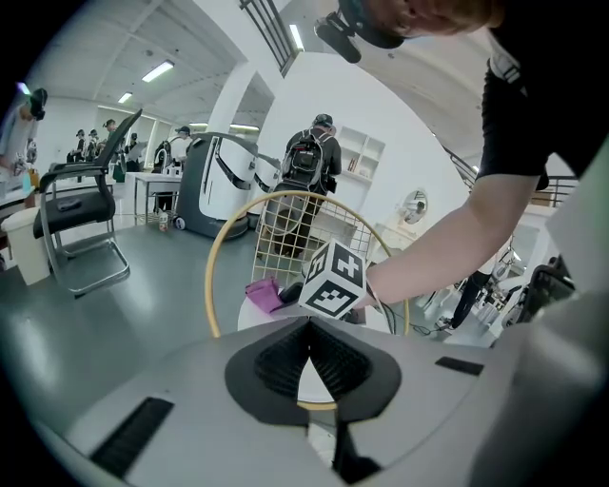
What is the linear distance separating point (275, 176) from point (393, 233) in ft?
6.219

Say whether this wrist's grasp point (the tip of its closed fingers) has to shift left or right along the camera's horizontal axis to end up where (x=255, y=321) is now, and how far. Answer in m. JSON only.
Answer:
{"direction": "left", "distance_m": 0.110}

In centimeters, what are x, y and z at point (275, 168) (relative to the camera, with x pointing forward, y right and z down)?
(192.8, -46.7, -111.0)

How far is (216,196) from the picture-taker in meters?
1.219

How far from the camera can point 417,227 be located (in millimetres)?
2108

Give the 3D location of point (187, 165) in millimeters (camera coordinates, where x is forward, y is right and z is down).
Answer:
(1093, -1207, -808)

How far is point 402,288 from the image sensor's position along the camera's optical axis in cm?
18.4

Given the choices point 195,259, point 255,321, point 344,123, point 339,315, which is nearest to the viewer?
point 339,315

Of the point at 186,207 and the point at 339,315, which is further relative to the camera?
the point at 186,207

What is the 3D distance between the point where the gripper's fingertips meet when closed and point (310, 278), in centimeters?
7.7

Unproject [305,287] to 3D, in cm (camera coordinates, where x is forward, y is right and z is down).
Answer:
(17.9, -0.2, 5.5)

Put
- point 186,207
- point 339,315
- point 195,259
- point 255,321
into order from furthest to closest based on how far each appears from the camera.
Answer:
point 186,207, point 195,259, point 255,321, point 339,315

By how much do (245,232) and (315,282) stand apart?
197.3cm

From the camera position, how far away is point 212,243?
135.1 centimetres

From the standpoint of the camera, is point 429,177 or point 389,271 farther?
point 429,177

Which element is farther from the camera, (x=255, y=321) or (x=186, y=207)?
(x=186, y=207)

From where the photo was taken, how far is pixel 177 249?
1.022m

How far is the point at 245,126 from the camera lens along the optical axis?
357.4 centimetres

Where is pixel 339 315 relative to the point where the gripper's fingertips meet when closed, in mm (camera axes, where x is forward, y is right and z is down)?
(72, 35, 43)

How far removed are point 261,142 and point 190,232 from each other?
198.1 cm

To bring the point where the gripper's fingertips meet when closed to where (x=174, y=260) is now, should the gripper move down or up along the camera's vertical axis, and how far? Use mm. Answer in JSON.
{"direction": "down", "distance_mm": 70}

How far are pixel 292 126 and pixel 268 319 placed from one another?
2.780 meters

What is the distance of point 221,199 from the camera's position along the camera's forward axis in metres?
1.244

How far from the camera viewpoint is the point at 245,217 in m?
1.790

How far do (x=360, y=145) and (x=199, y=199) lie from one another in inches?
90.47

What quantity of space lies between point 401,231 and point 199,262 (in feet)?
8.986

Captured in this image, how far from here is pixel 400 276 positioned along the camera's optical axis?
0.615ft
